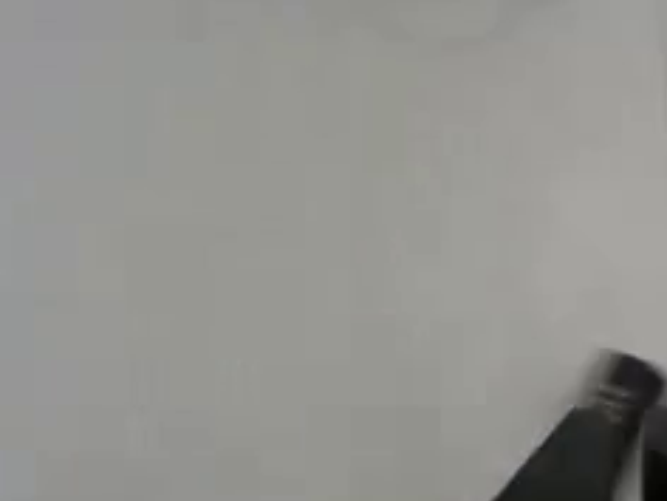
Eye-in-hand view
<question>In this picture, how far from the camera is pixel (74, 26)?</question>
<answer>0.21 m</answer>
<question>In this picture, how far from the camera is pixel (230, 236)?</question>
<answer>0.19 m</answer>
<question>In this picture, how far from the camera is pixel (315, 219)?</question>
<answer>0.19 m</answer>
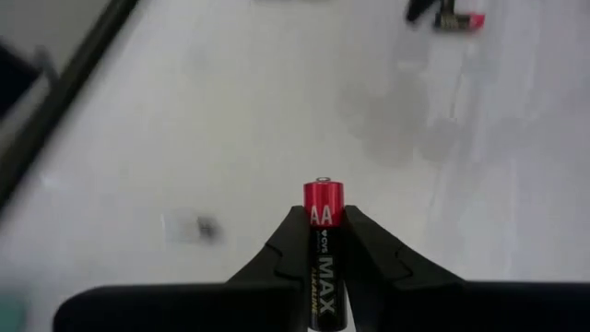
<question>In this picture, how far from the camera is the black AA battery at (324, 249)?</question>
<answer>0.09 m</answer>
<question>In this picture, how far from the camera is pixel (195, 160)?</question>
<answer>0.29 m</answer>
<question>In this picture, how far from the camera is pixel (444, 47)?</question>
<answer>0.31 m</answer>
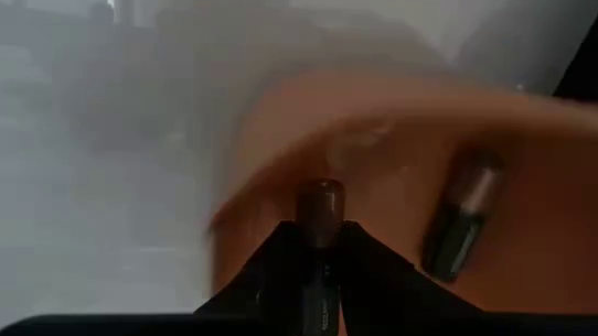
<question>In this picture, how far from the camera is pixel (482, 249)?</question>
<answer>0.13 m</answer>
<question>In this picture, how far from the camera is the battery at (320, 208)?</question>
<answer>0.09 m</answer>
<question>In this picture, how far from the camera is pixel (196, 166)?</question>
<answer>0.12 m</answer>
